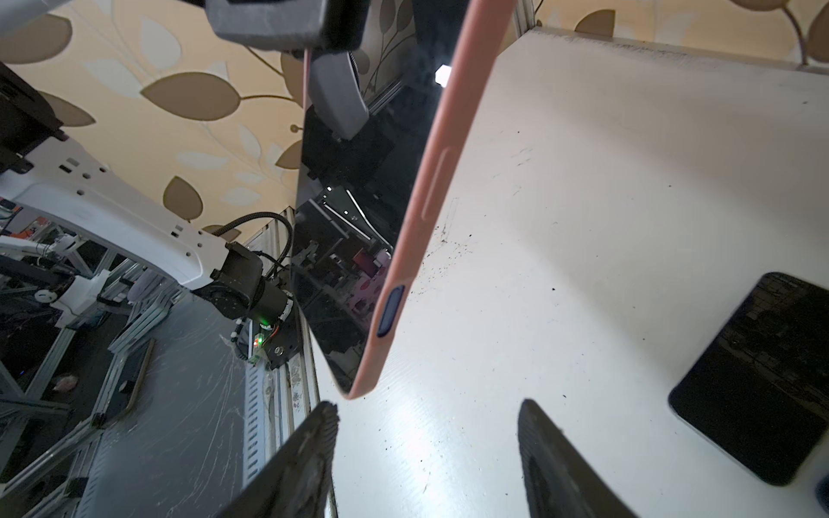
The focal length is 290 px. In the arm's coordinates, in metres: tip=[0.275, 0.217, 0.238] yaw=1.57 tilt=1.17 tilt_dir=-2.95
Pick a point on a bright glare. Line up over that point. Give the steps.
Bright glare: at (441, 76)
Going straight down, the gripper lands at: (525, 464)
Offset right in the image ~ 0.036 m (measured in the arm's xy plane; from this camera angle, the point appears left of the landing spot)
Offset up in the image ~ 0.042 m
Image right, in the arm's axes = (cos(yaw), sin(yaw)) = (cos(1.57), sin(1.57)) = (0.001, 1.000)
Image up, in the arm's axes = (-sin(yaw), cos(yaw)) = (-1.000, 0.001)
Move = offset right * image right + offset up * image up = 0.036 * (0.001, 1.000) + 0.042 * (-1.000, 0.001) = (-0.042, 0.036) m
Goal = tip + move = (0.275, 0.217) + (-0.042, 0.036) = (0.233, 0.253) m
Distance to move = sqrt((-0.042)**2 + 0.036**2) = 0.055 m
Lined up before the move (within 0.02 m)? 0.055 >= 0.02, so no
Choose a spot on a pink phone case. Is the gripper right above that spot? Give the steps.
Pink phone case: at (496, 18)
Going straight down, the gripper lands at: (525, 464)
Offset right in the image ~ 0.048 m (measured in the arm's xy plane; from this camera angle, the point appears left of the landing spot)
Offset up in the image ~ 0.044 m
Image right, in the arm's axes = (cos(yaw), sin(yaw)) = (cos(1.57), sin(1.57)) = (0.001, 1.000)
Image up, in the arm's axes = (-sin(yaw), cos(yaw)) = (-1.000, 0.001)
Move = offset right * image right + offset up * image up = 0.048 * (0.001, 1.000) + 0.044 * (-1.000, 0.001) = (-0.044, 0.048) m
Goal = tip + move = (0.275, 0.217) + (-0.044, 0.048) = (0.231, 0.265) m
Distance to move = sqrt((-0.044)**2 + 0.048**2) = 0.065 m
Lined up (within 0.02 m)? 0.065 >= 0.02, so no
